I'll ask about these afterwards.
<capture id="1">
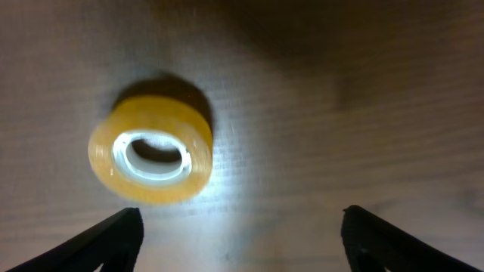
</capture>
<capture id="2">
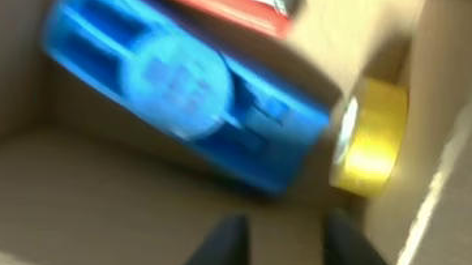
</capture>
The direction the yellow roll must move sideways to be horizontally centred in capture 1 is right.
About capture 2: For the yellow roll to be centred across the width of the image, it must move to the left.
